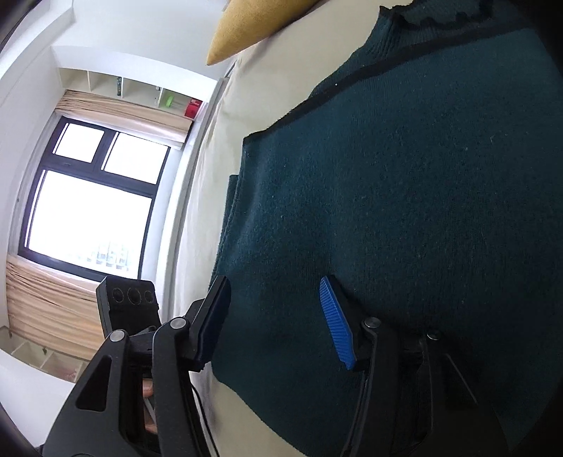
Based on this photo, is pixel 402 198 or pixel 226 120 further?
pixel 226 120

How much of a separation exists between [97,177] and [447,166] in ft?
8.380

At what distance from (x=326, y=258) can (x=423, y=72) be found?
13.5cm

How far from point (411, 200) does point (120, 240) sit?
7.672 ft

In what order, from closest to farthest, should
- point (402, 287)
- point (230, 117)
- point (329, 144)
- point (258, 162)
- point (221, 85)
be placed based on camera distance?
point (402, 287)
point (329, 144)
point (258, 162)
point (230, 117)
point (221, 85)

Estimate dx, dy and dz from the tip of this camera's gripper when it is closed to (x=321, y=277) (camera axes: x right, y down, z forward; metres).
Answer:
(0.026, -0.006, -0.001)

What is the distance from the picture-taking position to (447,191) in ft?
0.243

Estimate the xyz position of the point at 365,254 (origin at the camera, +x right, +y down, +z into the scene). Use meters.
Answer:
(0.047, 0.014, 0.106)

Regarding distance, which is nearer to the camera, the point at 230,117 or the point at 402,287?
the point at 402,287

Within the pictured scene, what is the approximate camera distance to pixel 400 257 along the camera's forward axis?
0.295 ft

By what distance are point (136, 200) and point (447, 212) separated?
237.2cm

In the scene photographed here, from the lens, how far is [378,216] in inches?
4.09

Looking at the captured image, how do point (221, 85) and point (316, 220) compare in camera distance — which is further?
point (221, 85)

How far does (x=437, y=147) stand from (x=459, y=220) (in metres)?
0.039

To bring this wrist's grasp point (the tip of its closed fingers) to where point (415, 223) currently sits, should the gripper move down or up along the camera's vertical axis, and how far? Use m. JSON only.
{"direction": "up", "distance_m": 0.039}

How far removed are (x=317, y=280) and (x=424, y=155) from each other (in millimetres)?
95

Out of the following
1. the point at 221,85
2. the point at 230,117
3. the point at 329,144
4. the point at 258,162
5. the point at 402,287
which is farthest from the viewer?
the point at 221,85

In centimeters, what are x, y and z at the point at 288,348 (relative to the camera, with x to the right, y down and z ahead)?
(0.8, 8.3, 13.2)

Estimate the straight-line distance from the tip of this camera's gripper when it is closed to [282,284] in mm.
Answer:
21

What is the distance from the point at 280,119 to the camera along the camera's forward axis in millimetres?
197

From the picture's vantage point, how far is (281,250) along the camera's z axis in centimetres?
15.5

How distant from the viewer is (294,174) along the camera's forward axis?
160mm

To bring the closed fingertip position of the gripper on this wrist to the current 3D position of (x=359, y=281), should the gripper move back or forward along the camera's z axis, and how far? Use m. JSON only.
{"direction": "back", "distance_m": 0.025}

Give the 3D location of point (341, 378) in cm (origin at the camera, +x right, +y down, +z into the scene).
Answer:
(3.5, 8.2, 9.3)

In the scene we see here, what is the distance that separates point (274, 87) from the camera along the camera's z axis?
0.787 feet

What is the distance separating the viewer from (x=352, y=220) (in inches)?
4.60

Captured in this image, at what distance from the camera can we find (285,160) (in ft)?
0.572
